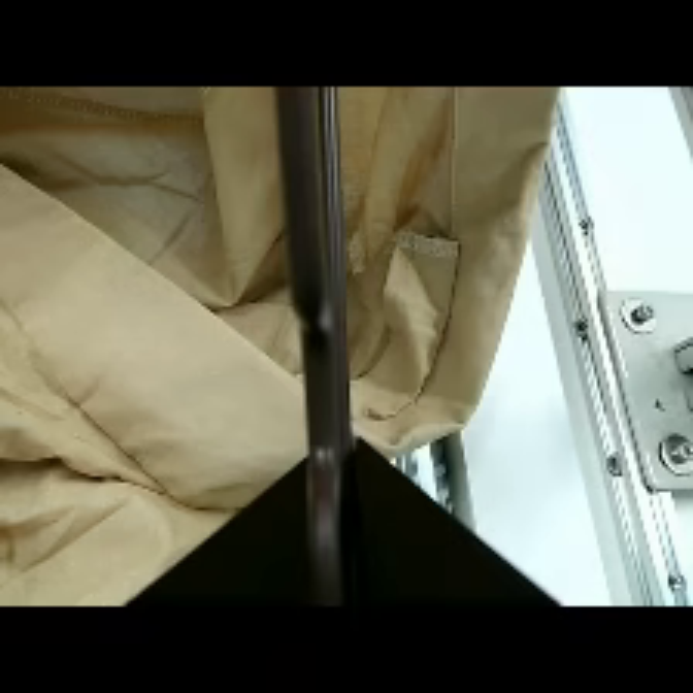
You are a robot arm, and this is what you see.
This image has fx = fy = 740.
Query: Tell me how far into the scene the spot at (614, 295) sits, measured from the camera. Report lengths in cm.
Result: 36.6 cm
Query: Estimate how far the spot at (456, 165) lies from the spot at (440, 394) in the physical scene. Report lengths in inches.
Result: 3.4 in
